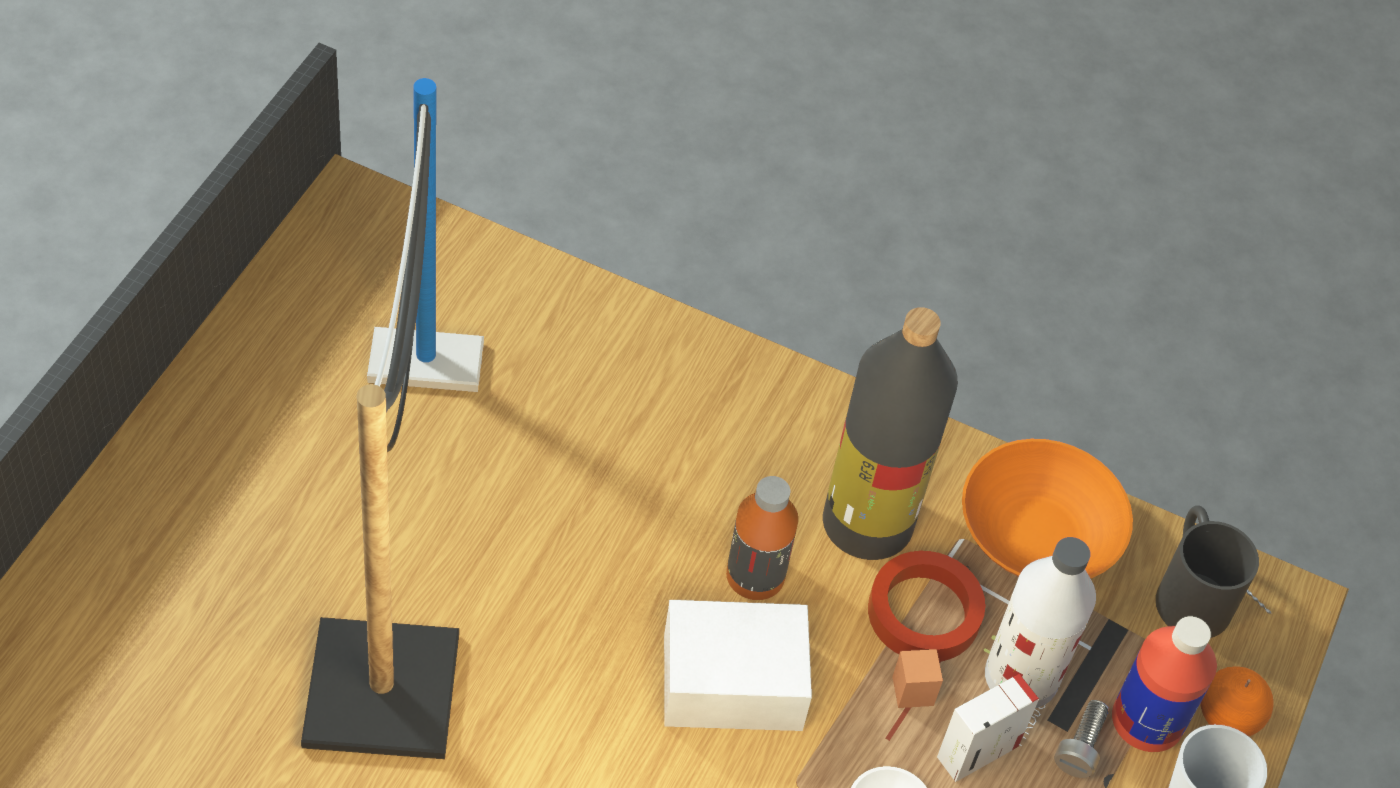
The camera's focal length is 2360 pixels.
> Please estimate how far the bottle at (x=1044, y=621) lies from pixel (x=905, y=37).
1.90m.
> What's the camera's distance to the bottle at (x=1044, y=621)?
2.02m.
> I'd like the distance from the camera to the bolt at (x=1081, y=746).
2.08m.
> How much distance separates the camera from the mug at (x=1207, y=573)?
2.23m.
> Along the viewing direction, how far away is pixel (x=755, y=579)?
2.15m.
> Verify: pixel (x=905, y=37) has smaller depth from the camera than pixel (x=908, y=671). (Y/N)
N.
> distance camera pixel (x=439, y=656)
2.10m.
